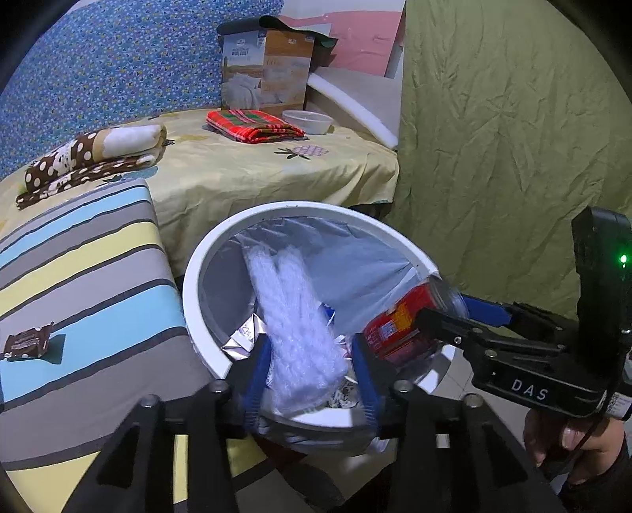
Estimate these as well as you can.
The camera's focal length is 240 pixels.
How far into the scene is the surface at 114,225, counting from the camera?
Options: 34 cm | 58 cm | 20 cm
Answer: 20 cm
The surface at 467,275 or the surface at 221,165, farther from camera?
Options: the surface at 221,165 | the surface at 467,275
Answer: the surface at 467,275
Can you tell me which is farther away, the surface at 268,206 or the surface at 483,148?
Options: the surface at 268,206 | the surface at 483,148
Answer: the surface at 483,148
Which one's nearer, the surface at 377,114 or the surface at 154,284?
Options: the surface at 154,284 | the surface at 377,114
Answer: the surface at 154,284
